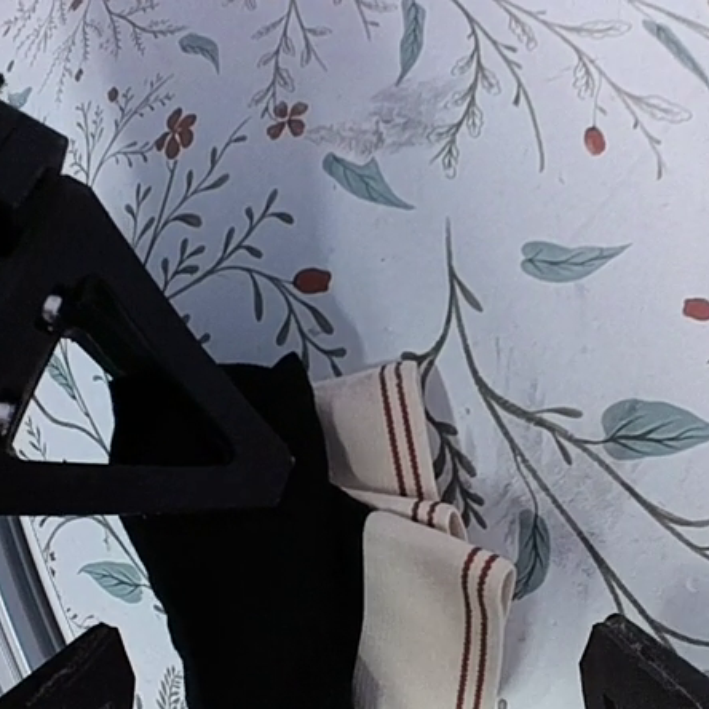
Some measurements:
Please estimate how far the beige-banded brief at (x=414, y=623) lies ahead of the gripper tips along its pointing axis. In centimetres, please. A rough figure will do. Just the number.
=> 2
